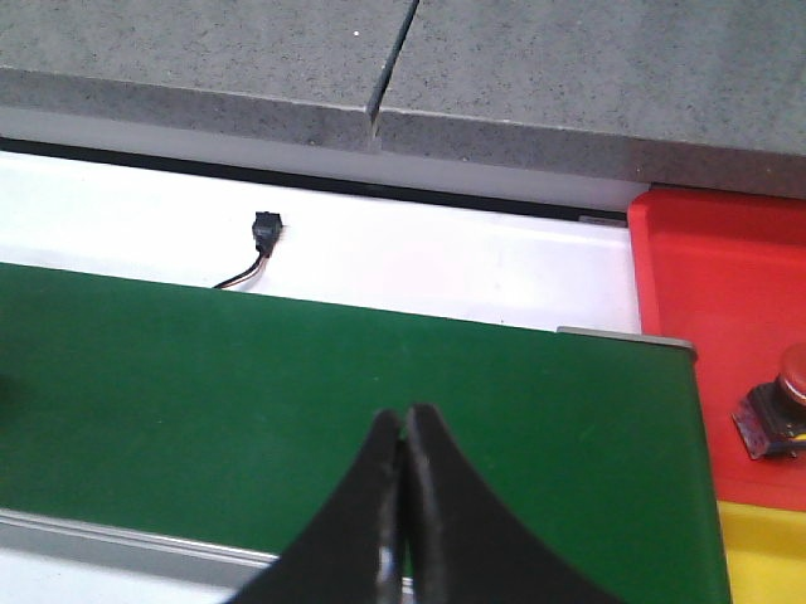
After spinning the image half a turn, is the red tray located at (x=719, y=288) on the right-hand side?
No
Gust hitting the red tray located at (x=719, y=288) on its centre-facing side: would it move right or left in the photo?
Right
